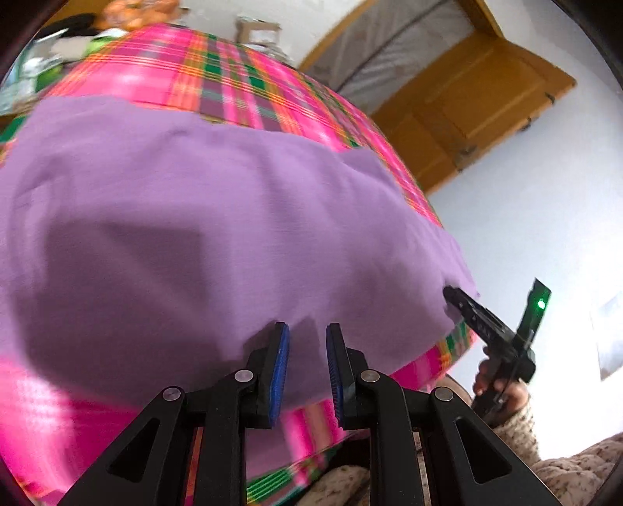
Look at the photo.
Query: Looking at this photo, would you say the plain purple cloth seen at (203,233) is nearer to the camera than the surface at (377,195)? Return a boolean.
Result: true
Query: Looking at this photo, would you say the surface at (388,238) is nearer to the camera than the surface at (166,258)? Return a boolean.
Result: false
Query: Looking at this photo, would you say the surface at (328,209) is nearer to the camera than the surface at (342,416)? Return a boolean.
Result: false
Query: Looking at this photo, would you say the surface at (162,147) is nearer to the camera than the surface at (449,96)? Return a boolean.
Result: true
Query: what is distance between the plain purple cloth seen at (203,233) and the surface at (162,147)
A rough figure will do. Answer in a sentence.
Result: distance from the plain purple cloth seen at (203,233) to the surface at (162,147) is roughly 6 cm
